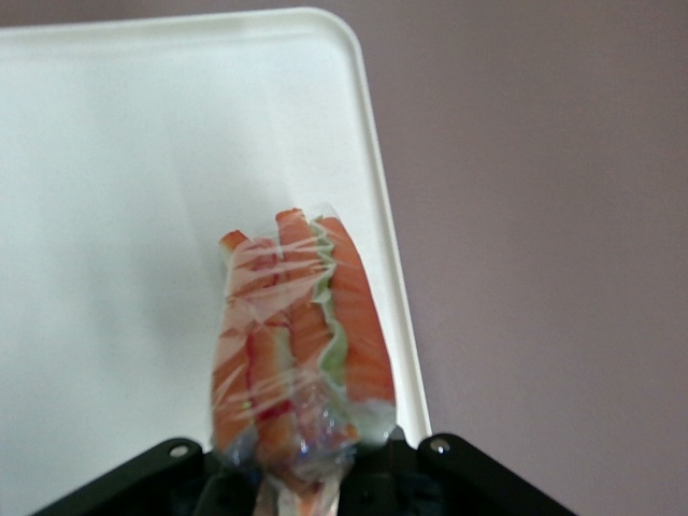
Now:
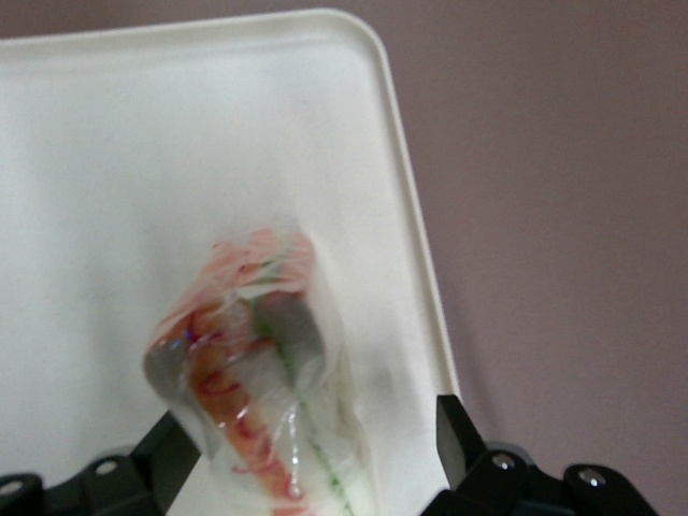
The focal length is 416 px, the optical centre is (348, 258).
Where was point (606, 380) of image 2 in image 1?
[530, 318]
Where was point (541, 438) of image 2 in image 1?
[476, 362]
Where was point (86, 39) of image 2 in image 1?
[104, 28]
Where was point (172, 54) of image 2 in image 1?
[178, 43]
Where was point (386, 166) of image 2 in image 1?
[358, 143]
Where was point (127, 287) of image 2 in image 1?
[145, 239]
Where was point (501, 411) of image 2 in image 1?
[446, 341]
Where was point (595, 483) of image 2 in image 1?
on the gripper
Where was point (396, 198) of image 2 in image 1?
[365, 170]
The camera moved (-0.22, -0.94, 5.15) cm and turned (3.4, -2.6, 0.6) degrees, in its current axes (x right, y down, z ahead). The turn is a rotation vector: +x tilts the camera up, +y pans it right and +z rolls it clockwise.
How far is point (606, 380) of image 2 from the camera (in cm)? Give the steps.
Same point in image 1: (530, 318)
Lens distortion: small
With the camera's turn undone = (530, 318) rotated by (-3.4, 2.6, -0.6) degrees = (556, 343)
Parallax in x = 556 - 606 = -50 px
Pixels from centre = 556 - 348 = 208 px
Depth = (focal length * move right - pixels from centre * move ahead) / parallax = (416 * (-0.22) - 208 * 5.15) / (-50) = (-91.52 - 1071.2) / (-50) = -1162.72 / (-50) = 23.3 cm
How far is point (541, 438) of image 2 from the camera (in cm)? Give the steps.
Same point in image 1: (476, 362)
Lens distortion: small
With the camera's turn undone = (476, 362) rotated by (-3.4, 2.6, -0.6) degrees = (501, 389)
Parallax in y = 389 - 438 = -49 px
Pixels from centre = 389 - 258 = 131 px
Depth = (focal length * move down - pixels from centre * move ahead) / parallax = (416 * (-0.94) - 131 * 5.15) / (-49) = (-391.04 - 674.65) / (-49) = -1065.69 / (-49) = 21.7 cm
